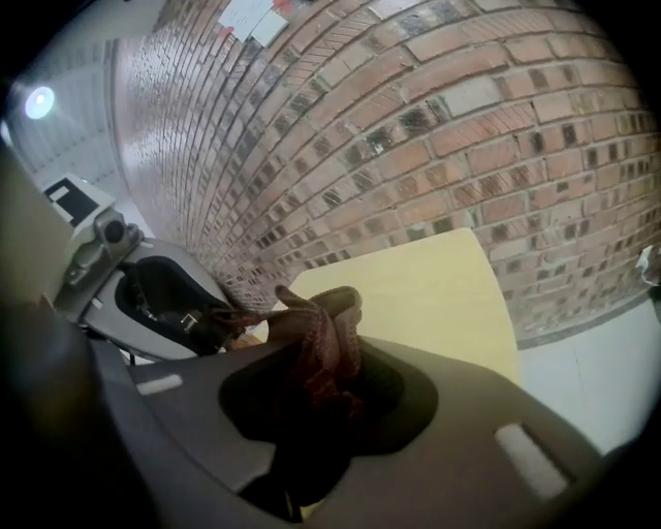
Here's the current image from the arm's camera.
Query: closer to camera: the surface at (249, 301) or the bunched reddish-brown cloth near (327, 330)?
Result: The bunched reddish-brown cloth near (327, 330).
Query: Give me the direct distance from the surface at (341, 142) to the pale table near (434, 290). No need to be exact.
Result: Around 358mm.
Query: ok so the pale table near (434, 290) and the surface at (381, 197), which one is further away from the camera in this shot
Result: The surface at (381, 197).
